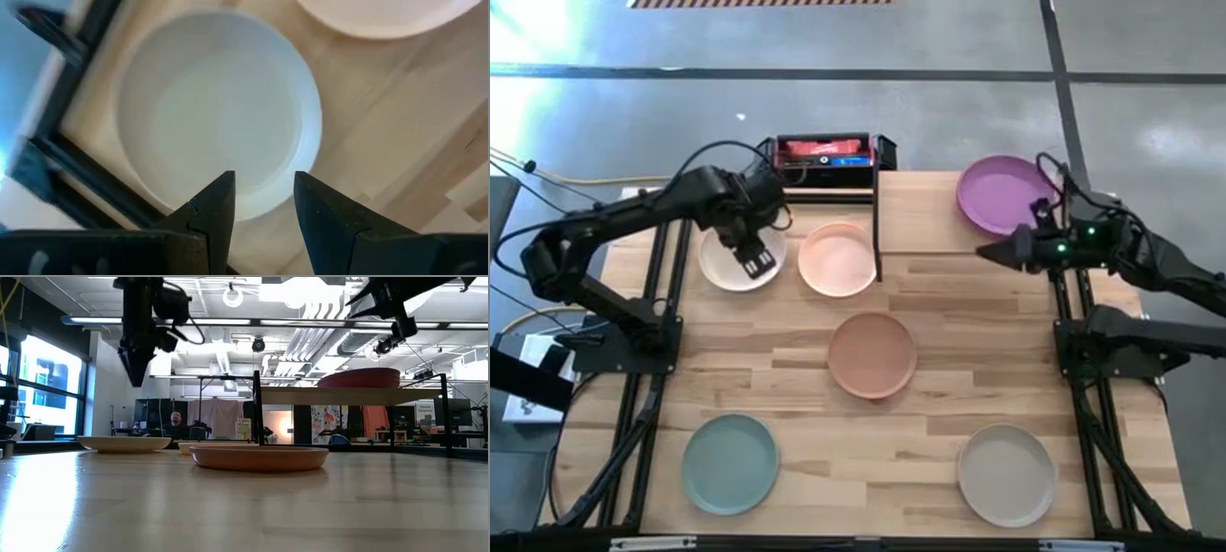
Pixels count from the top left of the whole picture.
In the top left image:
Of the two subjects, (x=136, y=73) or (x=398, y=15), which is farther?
(x=136, y=73)

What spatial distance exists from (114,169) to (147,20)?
174 mm

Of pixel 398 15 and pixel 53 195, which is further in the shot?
pixel 53 195

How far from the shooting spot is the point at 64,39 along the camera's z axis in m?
0.238

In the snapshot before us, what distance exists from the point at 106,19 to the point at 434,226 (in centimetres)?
39.0

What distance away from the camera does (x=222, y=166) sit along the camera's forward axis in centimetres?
27.1

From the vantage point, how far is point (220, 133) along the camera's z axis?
262 mm

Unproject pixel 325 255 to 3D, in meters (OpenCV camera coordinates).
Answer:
(0.025, 0.036, 0.076)

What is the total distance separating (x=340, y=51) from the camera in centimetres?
22.3

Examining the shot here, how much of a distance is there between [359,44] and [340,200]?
7.50 inches

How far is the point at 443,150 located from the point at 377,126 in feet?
0.208

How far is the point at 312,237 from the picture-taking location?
0.084 m

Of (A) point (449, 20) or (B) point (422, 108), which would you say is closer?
(A) point (449, 20)

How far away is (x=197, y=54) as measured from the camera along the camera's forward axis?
0.246 metres

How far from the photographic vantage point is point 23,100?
0.937 ft

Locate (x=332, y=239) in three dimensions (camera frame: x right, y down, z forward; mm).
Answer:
(25, 29, 71)

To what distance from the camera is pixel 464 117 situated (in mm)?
219
